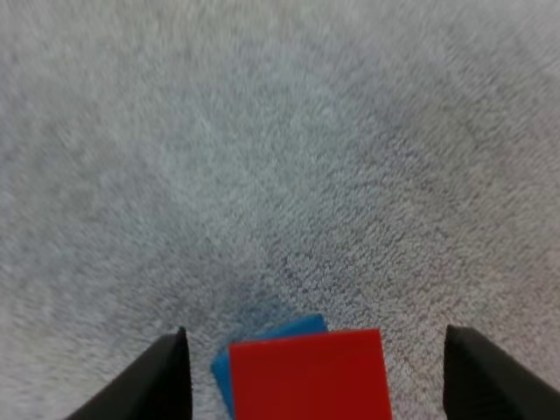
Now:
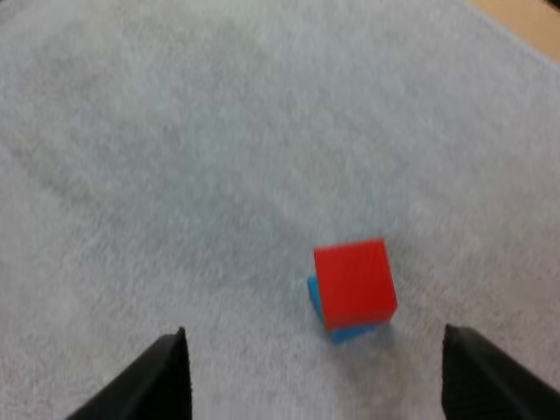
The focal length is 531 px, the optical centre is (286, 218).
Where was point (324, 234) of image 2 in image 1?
[247, 253]
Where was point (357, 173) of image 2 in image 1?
[314, 144]
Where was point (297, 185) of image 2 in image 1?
[207, 154]
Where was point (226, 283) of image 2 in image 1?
[55, 333]
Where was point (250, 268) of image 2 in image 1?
[105, 307]
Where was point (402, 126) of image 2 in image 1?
[397, 66]
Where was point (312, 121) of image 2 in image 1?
[243, 35]
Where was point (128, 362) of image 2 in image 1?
out of view
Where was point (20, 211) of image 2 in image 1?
out of view
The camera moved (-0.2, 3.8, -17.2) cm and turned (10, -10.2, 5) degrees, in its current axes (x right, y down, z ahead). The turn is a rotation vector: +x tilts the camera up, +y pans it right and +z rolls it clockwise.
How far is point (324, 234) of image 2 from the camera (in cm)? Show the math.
Match in image 1: (247, 253)
Lens distortion: small
With the camera's turn undone = (247, 253) rotated by (-10, 10.2, -5) degrees = (350, 348)
Parallax in y = 348 - 234 = 114 px
Pixels from centre = 348 - 218 = 130 px
Depth = (focal length × move down - pixels from centre × move ahead) / parallax = (531 × 3.8 - 130 × (-17.2)) / 114 = (2017.8 - (-2236)) / 114 = 4253.8 / 114 = 37.3 cm
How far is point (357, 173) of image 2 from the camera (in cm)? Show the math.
Match in image 1: (314, 144)
Lens distortion: small
With the camera's turn undone = (314, 144) rotated by (-10, 10.2, -5) degrees = (407, 230)
Parallax in y = 230 - 173 = 57 px
Pixels from centre = 230 - 218 = 12 px
Depth = (focal length × move down - pixels from centre × move ahead) / parallax = (531 × 3.8 - 12 × (-17.2)) / 57 = (2017.8 - (-206.4)) / 57 = 2224.2 / 57 = 39.0 cm
